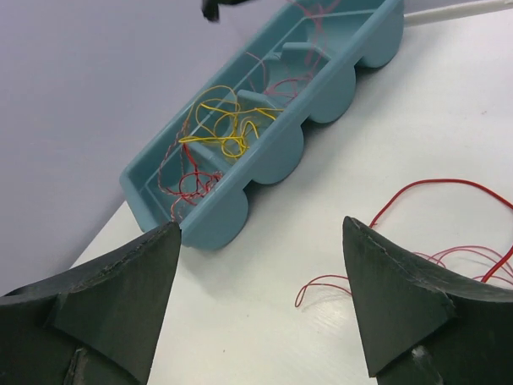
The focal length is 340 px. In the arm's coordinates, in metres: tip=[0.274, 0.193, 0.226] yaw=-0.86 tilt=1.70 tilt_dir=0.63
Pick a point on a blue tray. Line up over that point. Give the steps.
Blue tray: at (363, 29)
Spot straight below the gripper: (402, 370)
Error right in the image ≈ 0.095 m (measured in the arm's xy plane; from this camera angle, the point appears left of the landing spot)
Error up in the image ≈ 0.362 m
Image right, in the arm's axes = (cos(yaw), sin(yaw)) = (cos(-0.86), sin(-0.86)) = (0.652, -0.758)
Image up, in the arm's axes = (-sin(yaw), cos(yaw)) = (0.758, 0.652)
Move = error right × image right + error up × image up = 0.095 × (0.652, -0.758) + 0.362 × (0.758, 0.652) = (0.336, 0.164) m
Target = tip + move = (0.274, 0.193) + (0.336, 0.164) = (0.610, 0.357) m
Length of the move = √(0.336² + 0.164²) = 0.374 m
Lined up before moving (within 0.02 m)? 0.374 ≥ 0.02, so no
